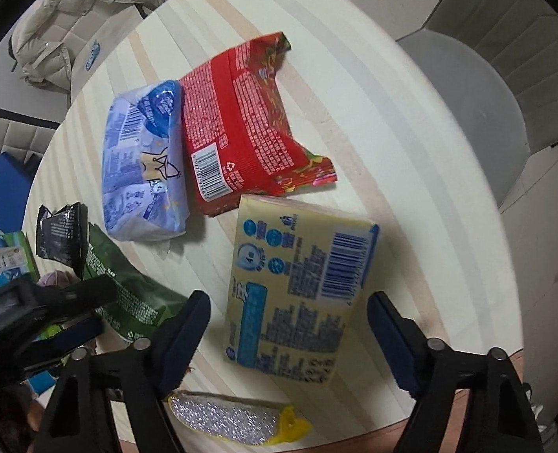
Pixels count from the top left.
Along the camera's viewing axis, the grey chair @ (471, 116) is 34 cm out.
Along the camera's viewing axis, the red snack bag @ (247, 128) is 11 cm out.
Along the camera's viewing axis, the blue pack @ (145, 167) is 12 cm out.
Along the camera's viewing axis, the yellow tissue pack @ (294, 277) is 10 cm out.
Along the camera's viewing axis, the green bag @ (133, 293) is 15 cm out.
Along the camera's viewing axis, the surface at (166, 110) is 12 cm out.
